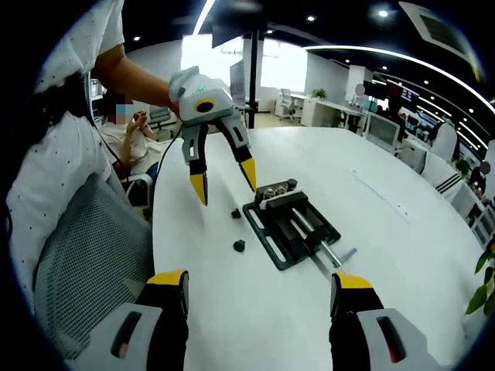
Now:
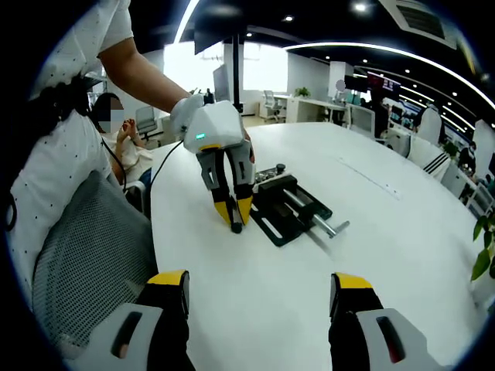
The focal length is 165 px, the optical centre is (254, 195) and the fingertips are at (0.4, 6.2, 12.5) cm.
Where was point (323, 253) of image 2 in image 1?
[326, 280]
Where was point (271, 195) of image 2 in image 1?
[278, 212]
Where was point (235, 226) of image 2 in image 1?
[238, 244]
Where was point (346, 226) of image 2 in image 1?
[352, 254]
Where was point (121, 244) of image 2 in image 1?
[119, 250]
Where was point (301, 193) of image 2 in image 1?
[310, 213]
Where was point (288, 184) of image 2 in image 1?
[298, 202]
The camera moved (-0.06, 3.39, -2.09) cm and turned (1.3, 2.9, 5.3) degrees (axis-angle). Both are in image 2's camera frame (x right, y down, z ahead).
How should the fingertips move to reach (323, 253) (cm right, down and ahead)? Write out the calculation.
In image 1: (326, 280)
Lens distortion: too large to triangulate
Estimated depth ~ 23.7 cm
Right of the camera ~ 11.1 cm
Down from the camera ~ 9.2 cm
From the fingertips = (right, down, depth) - fingertips = (11.1, 9.2, 23.7) - (0.4, 6.2, 12.5) = (10.7, 3.0, 11.2) cm
If I closed now, would that point be between the fingertips? no
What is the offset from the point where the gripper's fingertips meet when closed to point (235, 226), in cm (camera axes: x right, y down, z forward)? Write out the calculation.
In image 1: (238, 244)
Lens distortion: too large to triangulate
Estimated depth ~ 26.8 cm
Right of the camera = (x - centre x) * depth / focal length = (235 - 254) * 26.8 / 165 = -3.1 cm
Down from the camera = (y - centre y) * depth / focal length = (226 - 195) * 26.8 / 165 = 5.0 cm
From the fingertips = (right, down, depth) - fingertips = (-3.1, 5.0, 26.8) - (0.4, 6.2, 12.5) = (-3.5, -1.2, 14.3) cm
If I closed now, would that point be between the fingertips? no
